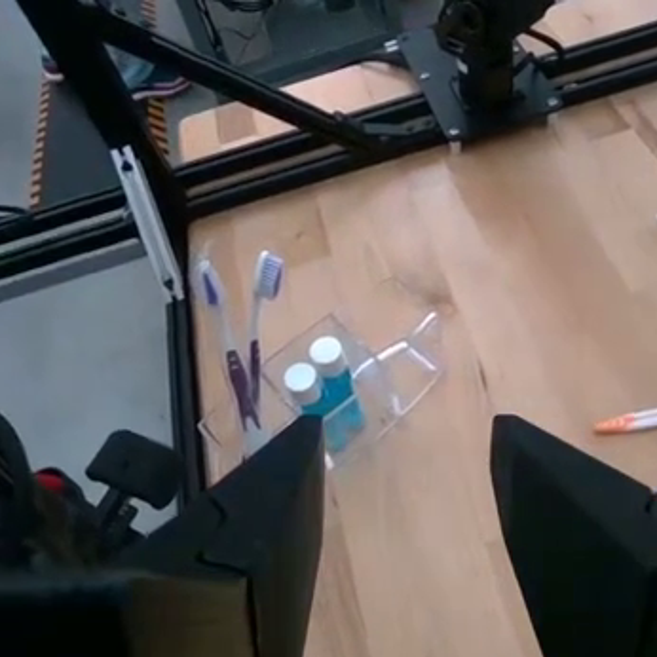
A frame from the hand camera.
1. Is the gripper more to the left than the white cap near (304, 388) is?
nope
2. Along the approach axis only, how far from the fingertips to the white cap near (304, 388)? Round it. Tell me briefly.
About 11 inches, forward only.
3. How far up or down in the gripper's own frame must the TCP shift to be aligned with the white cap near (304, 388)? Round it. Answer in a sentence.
It's 5 inches down.
